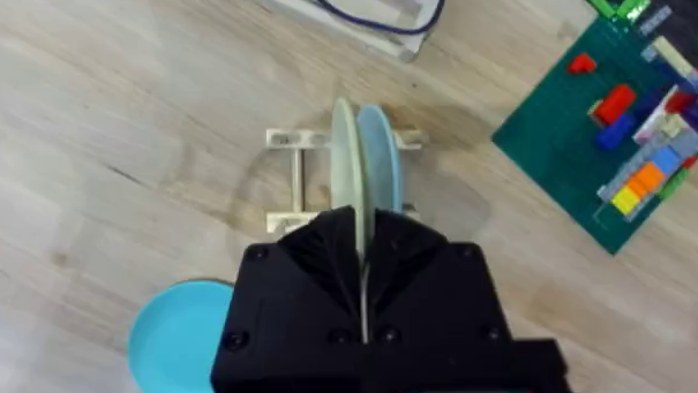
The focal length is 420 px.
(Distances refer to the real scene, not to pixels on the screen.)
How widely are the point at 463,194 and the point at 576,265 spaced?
0.422 ft

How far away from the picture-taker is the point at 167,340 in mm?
355

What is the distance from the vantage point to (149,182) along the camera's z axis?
0.34m

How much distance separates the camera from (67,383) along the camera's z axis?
1.171 feet

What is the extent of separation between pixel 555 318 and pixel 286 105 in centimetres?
31.0

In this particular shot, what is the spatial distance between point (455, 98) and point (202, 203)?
22.9 cm

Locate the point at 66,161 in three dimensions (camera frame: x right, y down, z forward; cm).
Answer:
(-22.3, -2.7, 33.7)

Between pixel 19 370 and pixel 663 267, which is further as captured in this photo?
pixel 663 267

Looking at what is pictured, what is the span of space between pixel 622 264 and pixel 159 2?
461 millimetres

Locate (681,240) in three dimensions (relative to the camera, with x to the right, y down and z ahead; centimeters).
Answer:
(31.4, 4.1, 39.1)

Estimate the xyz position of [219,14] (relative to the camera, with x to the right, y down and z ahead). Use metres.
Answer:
(-0.102, -0.145, 0.334)

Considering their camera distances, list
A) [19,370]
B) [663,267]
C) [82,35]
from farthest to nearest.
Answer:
[663,267] → [19,370] → [82,35]

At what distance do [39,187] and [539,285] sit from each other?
1.408 feet

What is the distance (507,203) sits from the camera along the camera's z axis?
0.37 meters

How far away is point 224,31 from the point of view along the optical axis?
1.102 ft

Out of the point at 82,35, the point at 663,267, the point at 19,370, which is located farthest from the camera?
the point at 663,267

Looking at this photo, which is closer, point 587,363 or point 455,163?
point 455,163

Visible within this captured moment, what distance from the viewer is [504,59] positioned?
1.173 feet

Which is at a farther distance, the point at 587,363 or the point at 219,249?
the point at 587,363

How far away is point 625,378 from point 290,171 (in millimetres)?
374

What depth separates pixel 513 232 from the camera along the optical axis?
0.38m

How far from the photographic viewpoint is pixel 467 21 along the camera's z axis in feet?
1.15

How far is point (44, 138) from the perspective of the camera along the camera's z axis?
33.4 centimetres
